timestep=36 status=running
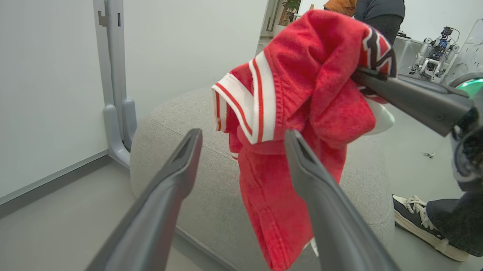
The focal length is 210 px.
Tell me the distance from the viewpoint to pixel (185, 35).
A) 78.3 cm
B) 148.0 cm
A)
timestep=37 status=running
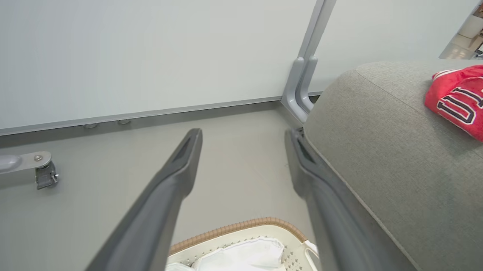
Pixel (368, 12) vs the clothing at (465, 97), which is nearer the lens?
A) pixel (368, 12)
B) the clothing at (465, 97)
B)
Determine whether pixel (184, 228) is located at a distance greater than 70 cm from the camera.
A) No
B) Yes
A)
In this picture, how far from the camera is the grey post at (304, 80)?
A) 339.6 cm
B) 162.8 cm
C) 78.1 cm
C)
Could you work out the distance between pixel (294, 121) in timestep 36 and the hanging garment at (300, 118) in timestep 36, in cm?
0.6 cm.
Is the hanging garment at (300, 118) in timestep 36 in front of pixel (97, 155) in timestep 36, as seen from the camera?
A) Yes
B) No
A)
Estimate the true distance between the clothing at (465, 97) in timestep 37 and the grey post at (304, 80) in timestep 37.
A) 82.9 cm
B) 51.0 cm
B)
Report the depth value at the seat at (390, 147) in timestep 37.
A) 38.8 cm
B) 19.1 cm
A)
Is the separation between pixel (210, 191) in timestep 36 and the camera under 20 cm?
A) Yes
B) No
B)
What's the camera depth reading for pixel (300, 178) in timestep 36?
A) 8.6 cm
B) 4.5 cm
A)
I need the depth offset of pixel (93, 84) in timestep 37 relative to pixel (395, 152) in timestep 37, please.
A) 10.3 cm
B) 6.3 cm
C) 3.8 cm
A)
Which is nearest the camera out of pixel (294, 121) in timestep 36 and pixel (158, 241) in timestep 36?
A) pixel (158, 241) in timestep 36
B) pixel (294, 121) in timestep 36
A)
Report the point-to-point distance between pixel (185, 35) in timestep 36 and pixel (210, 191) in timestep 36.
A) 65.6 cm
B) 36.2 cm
A)
